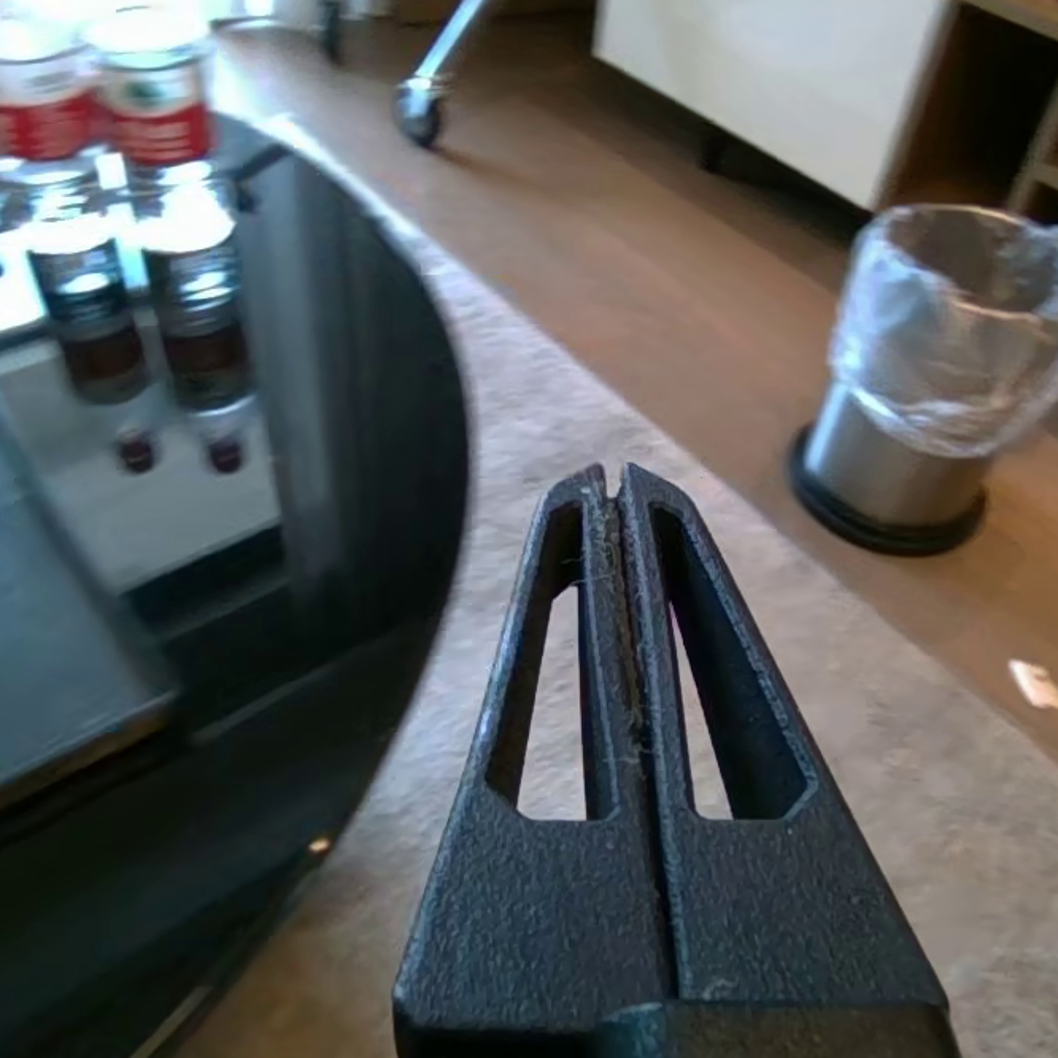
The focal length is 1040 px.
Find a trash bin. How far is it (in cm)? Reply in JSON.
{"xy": [992, 364], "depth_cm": 93.4}
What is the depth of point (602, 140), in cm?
175.7
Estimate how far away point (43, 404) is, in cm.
54.8
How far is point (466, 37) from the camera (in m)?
1.59
